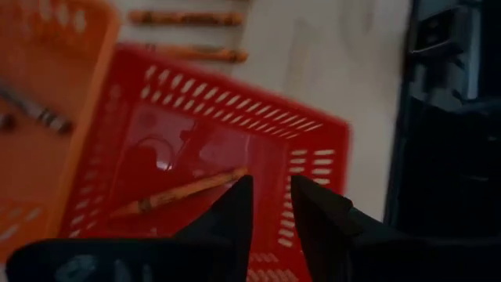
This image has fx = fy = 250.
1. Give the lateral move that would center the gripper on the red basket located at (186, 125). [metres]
left 0.058m
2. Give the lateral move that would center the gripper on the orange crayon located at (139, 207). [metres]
left 0.083m
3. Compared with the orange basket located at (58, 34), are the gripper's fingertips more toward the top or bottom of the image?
bottom
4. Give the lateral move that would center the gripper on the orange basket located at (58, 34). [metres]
left 0.116m
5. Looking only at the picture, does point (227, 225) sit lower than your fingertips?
yes
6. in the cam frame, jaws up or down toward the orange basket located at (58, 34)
up
